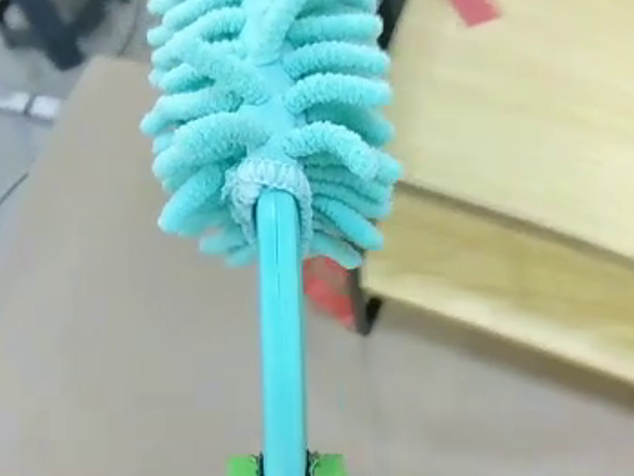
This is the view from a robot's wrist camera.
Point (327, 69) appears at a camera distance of 15.2 cm.
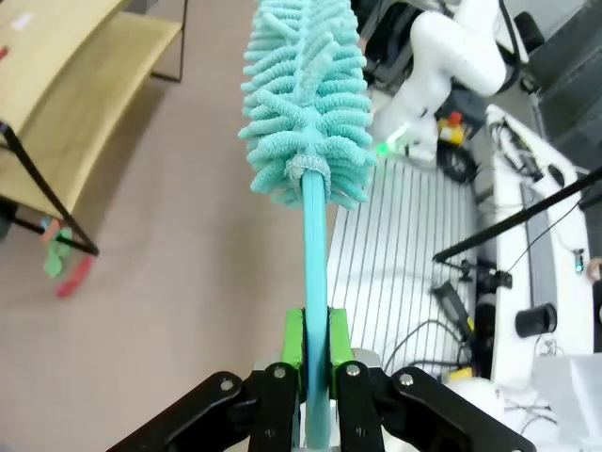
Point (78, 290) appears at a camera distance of 47.5 cm.
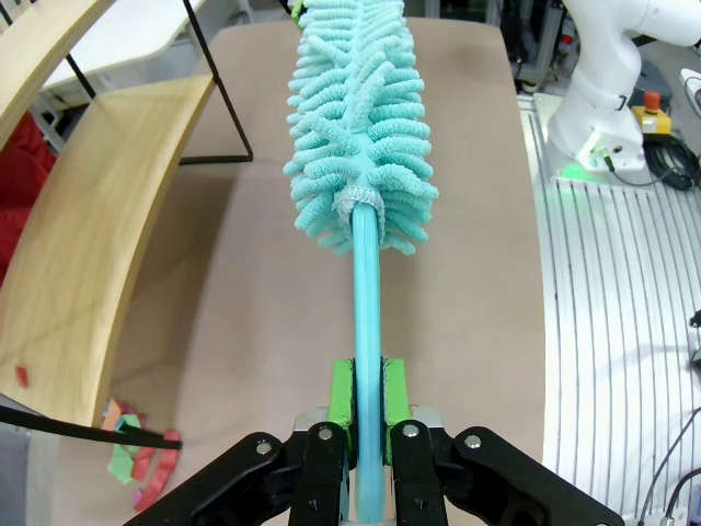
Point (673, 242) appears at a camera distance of 58.2 cm.
